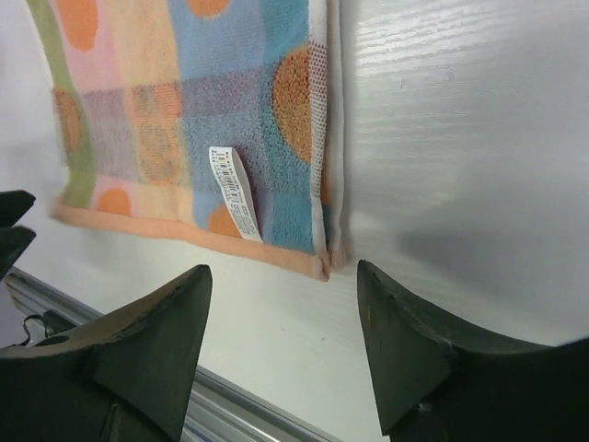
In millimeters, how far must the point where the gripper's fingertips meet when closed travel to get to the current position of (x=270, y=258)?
57

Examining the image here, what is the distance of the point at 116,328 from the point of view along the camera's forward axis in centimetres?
8.2

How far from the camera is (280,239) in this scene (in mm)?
191

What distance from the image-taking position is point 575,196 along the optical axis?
11.4cm

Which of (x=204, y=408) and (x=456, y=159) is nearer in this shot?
(x=456, y=159)

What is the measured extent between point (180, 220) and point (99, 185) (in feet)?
0.371

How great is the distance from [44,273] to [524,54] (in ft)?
2.005

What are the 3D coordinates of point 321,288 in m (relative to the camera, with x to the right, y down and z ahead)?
(0.014, 0.035, 0.196)

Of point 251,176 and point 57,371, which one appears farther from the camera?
point 251,176

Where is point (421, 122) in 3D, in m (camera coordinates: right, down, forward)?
(0.046, -0.037, 0.134)

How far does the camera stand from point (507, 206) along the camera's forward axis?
12.6 cm

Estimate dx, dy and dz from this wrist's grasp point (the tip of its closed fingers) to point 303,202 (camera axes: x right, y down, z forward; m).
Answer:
(0.008, -0.029, 0.024)

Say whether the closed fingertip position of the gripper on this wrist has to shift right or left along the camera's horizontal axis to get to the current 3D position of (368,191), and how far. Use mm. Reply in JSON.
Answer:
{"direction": "right", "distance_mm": 36}

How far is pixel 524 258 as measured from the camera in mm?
129

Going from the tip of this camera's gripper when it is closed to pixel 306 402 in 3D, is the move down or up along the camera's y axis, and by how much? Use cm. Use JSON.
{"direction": "down", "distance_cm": 10.1}

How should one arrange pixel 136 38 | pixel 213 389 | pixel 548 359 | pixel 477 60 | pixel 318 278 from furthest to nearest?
pixel 213 389 → pixel 136 38 → pixel 318 278 → pixel 477 60 → pixel 548 359

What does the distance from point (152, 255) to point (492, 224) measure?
10.05 inches

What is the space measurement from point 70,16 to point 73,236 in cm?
23.7

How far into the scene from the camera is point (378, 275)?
0.123m

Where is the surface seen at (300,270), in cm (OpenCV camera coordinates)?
(0.2, 2.4, 19.0)

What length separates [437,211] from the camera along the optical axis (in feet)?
0.466

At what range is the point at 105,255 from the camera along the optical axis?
36.2 cm

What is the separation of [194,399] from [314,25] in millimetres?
344

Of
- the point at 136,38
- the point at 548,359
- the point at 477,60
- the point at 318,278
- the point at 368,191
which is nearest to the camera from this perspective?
the point at 548,359

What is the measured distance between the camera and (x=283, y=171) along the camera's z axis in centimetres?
17.6

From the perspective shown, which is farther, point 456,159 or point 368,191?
point 368,191

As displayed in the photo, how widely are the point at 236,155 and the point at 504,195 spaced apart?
0.120 meters
